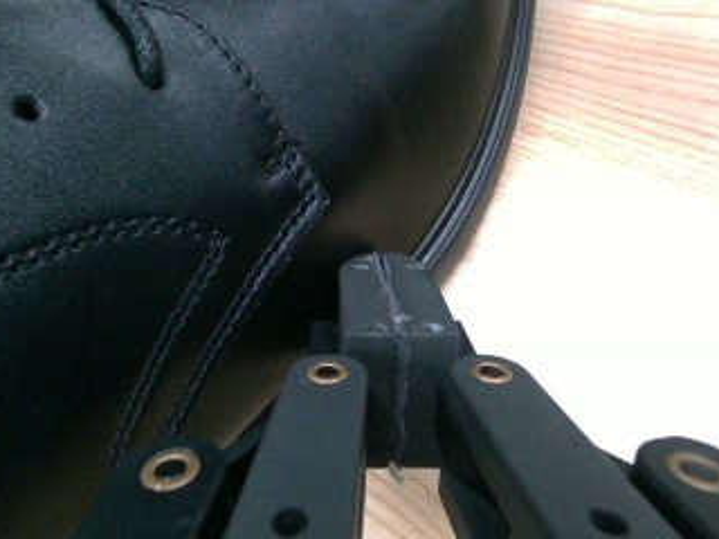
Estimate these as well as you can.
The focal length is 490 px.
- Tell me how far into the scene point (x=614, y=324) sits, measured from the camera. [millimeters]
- 118 mm
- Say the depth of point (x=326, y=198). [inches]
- 3.5 in
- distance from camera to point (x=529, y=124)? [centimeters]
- 13.7 cm
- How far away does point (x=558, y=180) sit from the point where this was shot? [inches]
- 5.2 in
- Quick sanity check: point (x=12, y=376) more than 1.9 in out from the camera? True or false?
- true
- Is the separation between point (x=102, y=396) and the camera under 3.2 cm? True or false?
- false
